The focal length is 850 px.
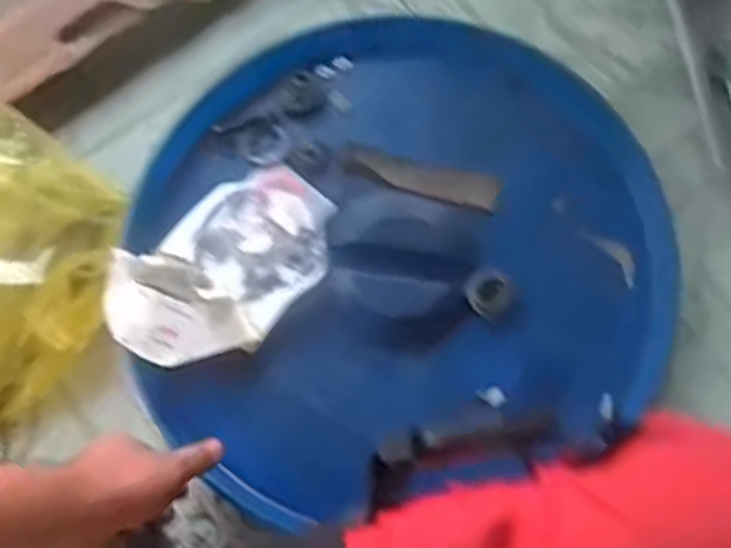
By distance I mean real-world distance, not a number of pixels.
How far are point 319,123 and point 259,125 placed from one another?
5.5cm

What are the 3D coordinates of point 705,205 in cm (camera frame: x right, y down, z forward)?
(30.3, -6.1, 74.4)

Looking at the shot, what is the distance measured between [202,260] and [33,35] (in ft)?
0.841

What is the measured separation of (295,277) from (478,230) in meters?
0.161

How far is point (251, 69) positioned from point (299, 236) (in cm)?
16.3

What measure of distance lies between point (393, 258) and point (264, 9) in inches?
10.82

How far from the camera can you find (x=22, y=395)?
712 mm

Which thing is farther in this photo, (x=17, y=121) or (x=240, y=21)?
(x=240, y=21)

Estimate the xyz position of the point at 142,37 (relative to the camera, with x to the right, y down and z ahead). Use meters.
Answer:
(-0.202, -0.216, 0.789)

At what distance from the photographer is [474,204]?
2.423 ft

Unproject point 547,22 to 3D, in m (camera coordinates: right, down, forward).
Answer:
(0.174, -0.240, 0.803)

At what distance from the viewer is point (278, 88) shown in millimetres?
768

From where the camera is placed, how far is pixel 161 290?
2.268ft

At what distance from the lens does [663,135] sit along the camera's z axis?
75.1 centimetres

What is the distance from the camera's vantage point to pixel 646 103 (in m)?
0.760

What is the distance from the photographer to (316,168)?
0.739 metres

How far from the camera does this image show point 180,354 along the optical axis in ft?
2.253

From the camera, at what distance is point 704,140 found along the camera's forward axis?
73.9 centimetres

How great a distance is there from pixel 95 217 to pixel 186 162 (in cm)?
8.9

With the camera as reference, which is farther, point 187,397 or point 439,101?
point 439,101
